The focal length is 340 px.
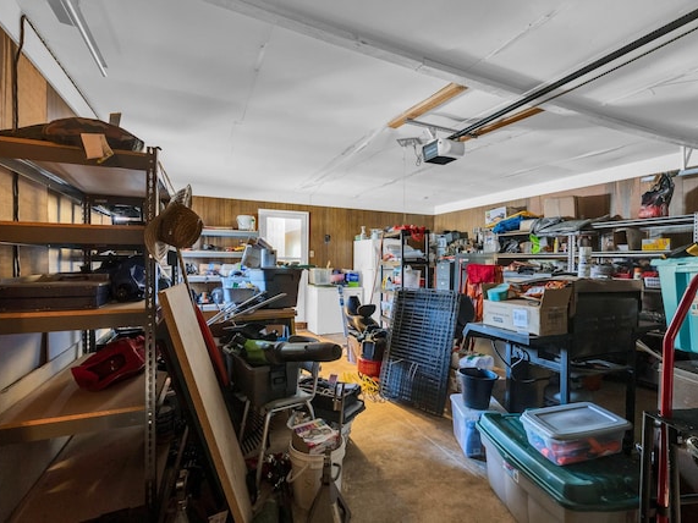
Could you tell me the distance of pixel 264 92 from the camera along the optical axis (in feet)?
8.21

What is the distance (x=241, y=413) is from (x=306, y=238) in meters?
4.60

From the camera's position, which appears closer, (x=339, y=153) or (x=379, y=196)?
(x=339, y=153)

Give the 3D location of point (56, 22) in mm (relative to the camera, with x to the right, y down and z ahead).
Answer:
(-1503, -1231, 1772)

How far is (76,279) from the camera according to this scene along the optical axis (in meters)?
1.60

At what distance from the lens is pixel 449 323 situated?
2.84 m

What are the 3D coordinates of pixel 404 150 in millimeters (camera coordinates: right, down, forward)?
(622, -1248, 3830)

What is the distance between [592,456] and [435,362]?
139 centimetres

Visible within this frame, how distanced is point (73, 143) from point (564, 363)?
2.48 metres

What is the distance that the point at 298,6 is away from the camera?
1.65 meters

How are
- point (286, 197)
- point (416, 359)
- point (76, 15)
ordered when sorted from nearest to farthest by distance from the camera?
point (76, 15)
point (416, 359)
point (286, 197)

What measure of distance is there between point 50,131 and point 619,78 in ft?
10.4

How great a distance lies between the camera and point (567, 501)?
1280mm

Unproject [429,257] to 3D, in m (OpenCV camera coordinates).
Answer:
(1.24, -0.07, 5.19)

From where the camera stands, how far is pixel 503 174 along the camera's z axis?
15.4 ft

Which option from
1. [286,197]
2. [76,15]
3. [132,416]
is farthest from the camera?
[286,197]

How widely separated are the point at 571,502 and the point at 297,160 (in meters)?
3.92

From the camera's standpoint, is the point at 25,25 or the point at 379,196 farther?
the point at 379,196

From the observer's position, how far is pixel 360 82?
2341mm

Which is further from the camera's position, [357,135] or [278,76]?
[357,135]

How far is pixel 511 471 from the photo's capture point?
5.19 feet

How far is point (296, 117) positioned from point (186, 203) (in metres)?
1.62

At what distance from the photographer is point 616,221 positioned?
12.3 ft
